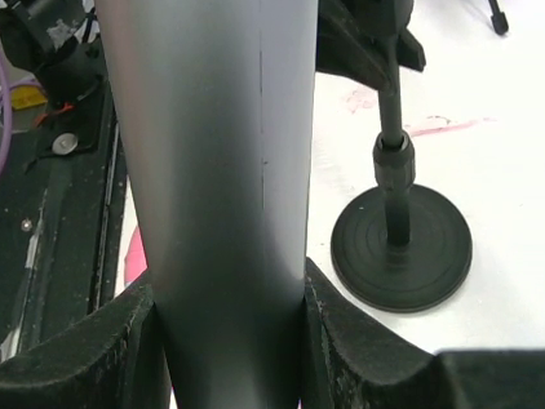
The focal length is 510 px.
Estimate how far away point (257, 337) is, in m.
0.10
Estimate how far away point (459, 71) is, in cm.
51.0
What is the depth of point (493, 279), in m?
0.39
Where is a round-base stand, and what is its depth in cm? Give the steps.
Location: (399, 279)
Opposite edges: (332, 249), (472, 249)
Apparent size = 472 − 332 = 140 px
Actual size ≈ 10.8 cm
Distance = focal length × actual size / apparent size = 510 × 10.8 / 140 = 39.3 cm
